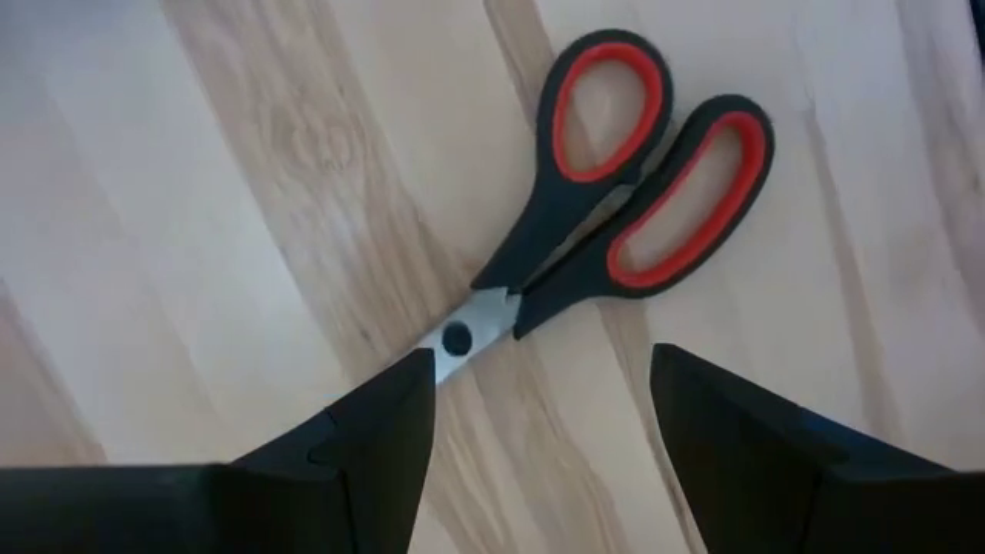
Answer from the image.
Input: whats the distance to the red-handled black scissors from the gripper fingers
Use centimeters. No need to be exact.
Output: 6 centimetres
